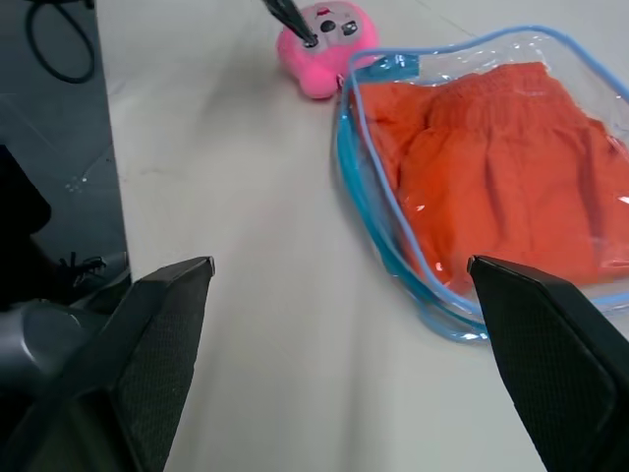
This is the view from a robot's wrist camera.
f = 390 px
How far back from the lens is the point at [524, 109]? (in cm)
Around 28.3 cm.

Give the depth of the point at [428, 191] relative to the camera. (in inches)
Its depth is about 9.7 in.

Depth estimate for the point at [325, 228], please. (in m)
Around 0.272 m.

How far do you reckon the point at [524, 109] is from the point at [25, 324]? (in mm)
It's about 450 mm.

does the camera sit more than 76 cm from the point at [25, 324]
Nope.

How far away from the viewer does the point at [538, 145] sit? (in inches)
Estimated at 10.4 in.

